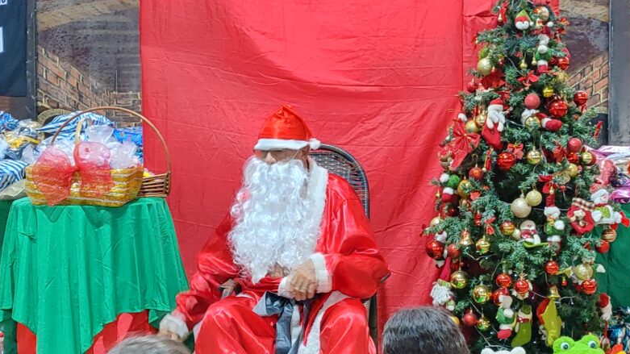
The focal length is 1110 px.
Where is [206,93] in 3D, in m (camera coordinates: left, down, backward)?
(0.58, -0.44, -5.98)

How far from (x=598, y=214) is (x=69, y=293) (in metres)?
2.54

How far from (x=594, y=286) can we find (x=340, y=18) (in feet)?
6.35

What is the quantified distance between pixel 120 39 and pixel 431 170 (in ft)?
10.4

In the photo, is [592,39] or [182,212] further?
[592,39]

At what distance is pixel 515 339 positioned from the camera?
5401 millimetres

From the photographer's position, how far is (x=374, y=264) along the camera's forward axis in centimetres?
496

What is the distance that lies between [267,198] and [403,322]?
7.23 ft

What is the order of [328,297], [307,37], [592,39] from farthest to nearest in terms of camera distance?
1. [592,39]
2. [307,37]
3. [328,297]

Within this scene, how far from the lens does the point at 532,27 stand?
539 cm

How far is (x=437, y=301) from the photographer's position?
534 cm

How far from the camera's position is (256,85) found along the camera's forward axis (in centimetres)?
594

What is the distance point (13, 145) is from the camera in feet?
19.9

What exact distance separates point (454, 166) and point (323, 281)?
3.61 ft

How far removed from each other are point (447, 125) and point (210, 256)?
158cm

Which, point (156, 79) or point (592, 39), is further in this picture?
point (592, 39)

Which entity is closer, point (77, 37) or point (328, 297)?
point (328, 297)

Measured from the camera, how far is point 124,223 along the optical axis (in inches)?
203

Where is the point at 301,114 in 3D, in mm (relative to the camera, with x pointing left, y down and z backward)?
(71, -332, -5965)

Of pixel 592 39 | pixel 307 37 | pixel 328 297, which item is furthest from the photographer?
pixel 592 39

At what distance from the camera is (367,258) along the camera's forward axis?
16.3 ft

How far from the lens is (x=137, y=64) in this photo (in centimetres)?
811

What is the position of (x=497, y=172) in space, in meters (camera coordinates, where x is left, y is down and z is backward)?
(-0.91, -0.02, -5.51)
